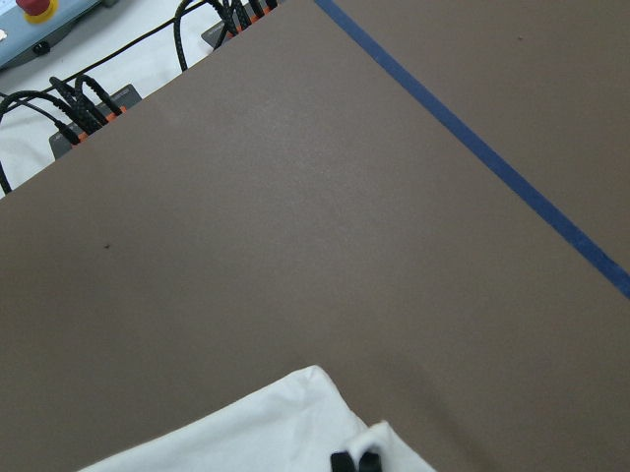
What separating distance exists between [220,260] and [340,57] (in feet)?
0.522

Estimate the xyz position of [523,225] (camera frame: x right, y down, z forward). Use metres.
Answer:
(0.115, -0.005, 0.254)

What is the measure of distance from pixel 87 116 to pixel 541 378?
0.339 m

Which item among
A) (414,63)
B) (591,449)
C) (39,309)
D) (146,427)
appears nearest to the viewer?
(591,449)

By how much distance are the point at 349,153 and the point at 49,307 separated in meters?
0.204

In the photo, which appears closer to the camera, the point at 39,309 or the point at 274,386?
the point at 274,386

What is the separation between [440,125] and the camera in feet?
0.926

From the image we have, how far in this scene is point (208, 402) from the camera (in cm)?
24.2

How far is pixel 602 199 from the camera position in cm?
25.3

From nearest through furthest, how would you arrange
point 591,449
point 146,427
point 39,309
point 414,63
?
point 591,449, point 146,427, point 39,309, point 414,63

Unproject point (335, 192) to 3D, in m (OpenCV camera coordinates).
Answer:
(0.011, -0.026, 0.275)

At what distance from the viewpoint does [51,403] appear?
25.2 centimetres

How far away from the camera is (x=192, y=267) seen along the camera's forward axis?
27.0cm

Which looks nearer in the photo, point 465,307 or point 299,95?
point 465,307

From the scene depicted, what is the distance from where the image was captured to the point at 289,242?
0.268m

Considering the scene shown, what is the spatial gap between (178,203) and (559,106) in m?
0.242

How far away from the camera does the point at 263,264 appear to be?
0.265 metres

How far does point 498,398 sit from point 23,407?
0.256 metres

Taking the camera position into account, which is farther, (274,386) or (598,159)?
(598,159)

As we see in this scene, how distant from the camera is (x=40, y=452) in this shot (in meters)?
0.244

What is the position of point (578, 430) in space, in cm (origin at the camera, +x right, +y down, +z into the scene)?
(12.5, 9.3, 21.6)

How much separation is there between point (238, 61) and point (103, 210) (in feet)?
0.450

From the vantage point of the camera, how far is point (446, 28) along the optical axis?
0.307 metres
